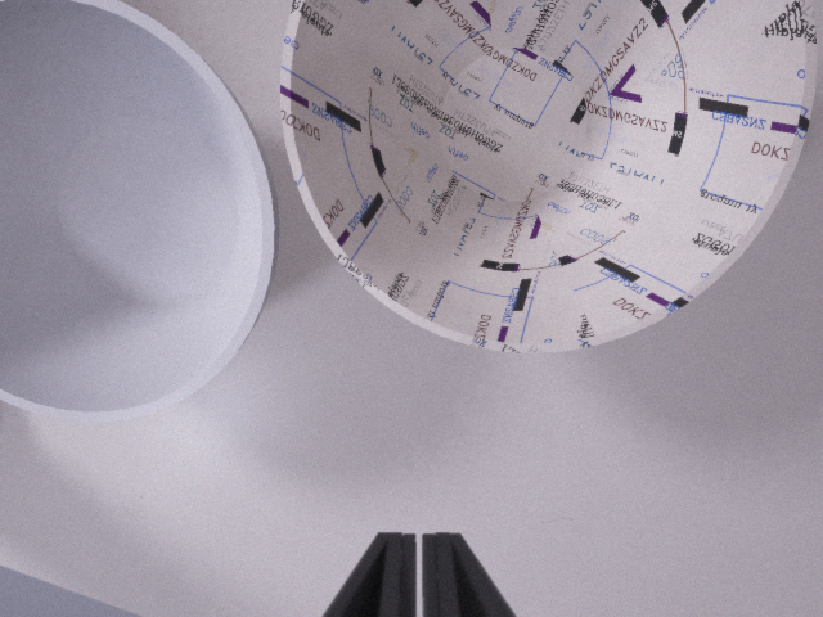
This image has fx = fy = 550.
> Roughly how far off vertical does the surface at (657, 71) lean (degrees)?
33
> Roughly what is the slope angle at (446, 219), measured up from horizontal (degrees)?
57
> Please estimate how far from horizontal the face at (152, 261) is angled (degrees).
0
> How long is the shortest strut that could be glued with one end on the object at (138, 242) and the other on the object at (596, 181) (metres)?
0.014
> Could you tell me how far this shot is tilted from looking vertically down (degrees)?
13
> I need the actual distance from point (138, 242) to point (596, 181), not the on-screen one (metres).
0.188
